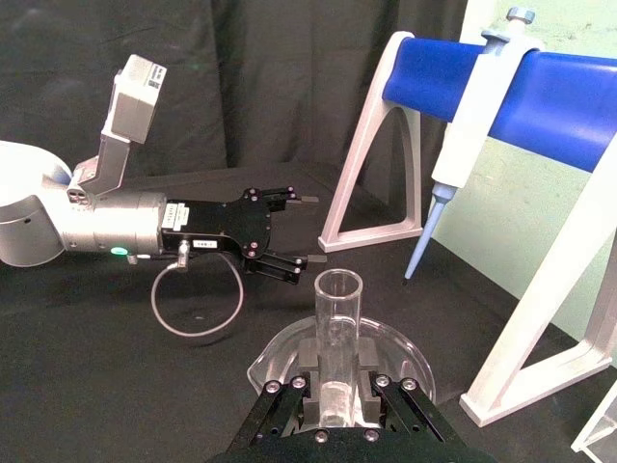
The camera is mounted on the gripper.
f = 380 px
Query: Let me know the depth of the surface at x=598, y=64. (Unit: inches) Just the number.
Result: 9.8
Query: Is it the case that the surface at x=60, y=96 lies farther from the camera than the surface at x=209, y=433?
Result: yes
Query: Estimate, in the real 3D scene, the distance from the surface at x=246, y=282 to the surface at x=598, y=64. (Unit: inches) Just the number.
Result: 14.8
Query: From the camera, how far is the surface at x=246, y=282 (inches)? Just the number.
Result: 17.9
